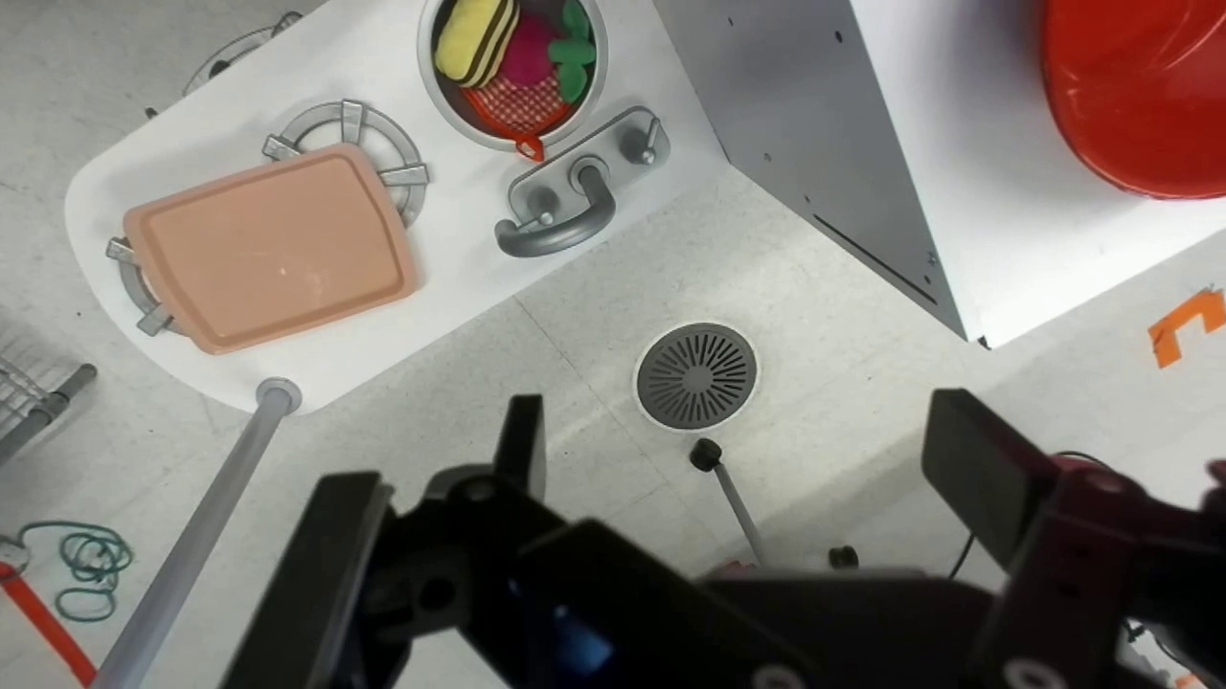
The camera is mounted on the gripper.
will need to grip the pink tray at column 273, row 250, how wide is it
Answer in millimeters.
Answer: 149
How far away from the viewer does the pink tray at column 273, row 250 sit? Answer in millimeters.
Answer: 630
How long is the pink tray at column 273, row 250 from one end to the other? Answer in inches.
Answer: 9.1
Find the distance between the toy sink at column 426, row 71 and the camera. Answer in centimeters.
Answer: 60.3
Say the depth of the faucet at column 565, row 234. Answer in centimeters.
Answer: 51.9
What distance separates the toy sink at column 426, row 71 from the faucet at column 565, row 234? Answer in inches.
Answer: 8.5
